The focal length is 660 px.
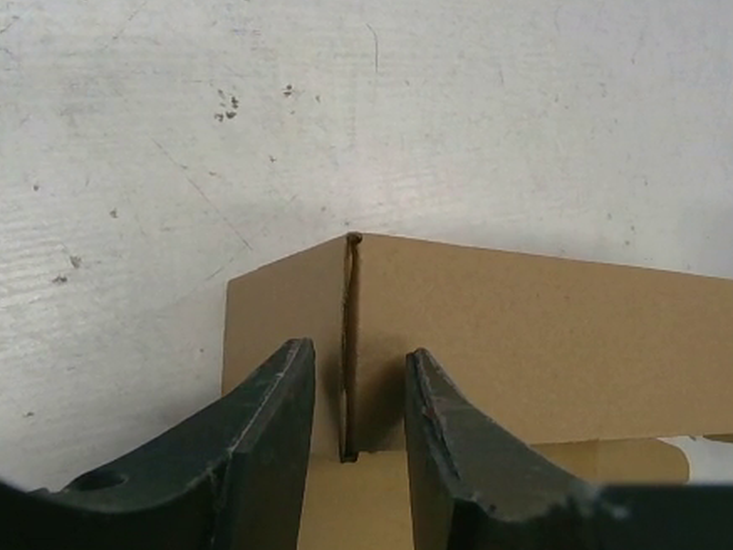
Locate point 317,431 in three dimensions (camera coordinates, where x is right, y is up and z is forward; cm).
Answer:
(-1.2, -3.7, 15.7)

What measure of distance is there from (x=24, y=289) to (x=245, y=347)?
0.221ft

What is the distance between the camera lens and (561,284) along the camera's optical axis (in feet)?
0.616

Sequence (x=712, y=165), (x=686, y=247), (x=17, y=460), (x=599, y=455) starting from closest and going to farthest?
(x=17, y=460) < (x=599, y=455) < (x=686, y=247) < (x=712, y=165)

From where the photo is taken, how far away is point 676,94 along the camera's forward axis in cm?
37.6

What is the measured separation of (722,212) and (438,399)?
0.344m

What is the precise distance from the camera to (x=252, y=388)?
0.112 meters

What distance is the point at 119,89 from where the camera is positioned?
0.219 m

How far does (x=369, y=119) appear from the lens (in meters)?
0.267

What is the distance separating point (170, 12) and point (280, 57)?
0.042m

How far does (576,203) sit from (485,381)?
0.178m

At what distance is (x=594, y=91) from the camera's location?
1.116 feet

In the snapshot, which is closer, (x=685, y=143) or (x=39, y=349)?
(x=39, y=349)

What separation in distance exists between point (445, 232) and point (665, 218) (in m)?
0.150

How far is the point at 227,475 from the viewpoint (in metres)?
0.078

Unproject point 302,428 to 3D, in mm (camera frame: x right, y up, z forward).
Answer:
(-12, -30, 130)

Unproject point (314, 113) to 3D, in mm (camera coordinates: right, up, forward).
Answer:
(-20, 62, 254)

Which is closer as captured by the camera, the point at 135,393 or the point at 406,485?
the point at 135,393

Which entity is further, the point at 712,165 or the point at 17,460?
the point at 712,165

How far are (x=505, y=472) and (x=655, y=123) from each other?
33.6cm

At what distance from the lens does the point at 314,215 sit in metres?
0.248

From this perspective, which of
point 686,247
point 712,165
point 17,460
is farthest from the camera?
point 712,165

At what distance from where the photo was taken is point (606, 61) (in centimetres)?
34.8
